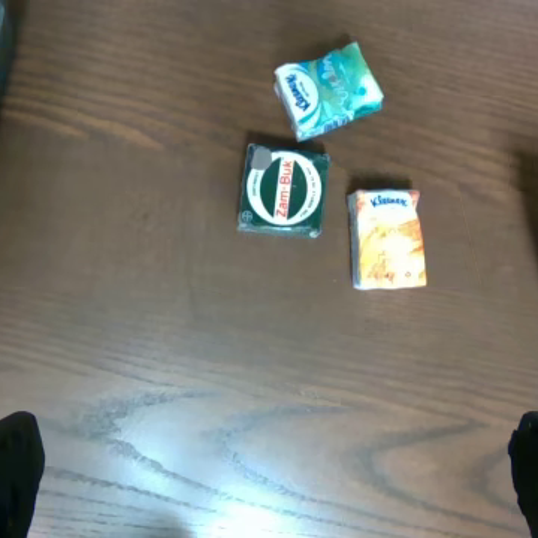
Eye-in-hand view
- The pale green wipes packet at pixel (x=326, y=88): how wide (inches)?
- Approximately 2.7 in.
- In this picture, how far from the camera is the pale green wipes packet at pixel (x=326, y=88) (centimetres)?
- 35.7 cm or so.
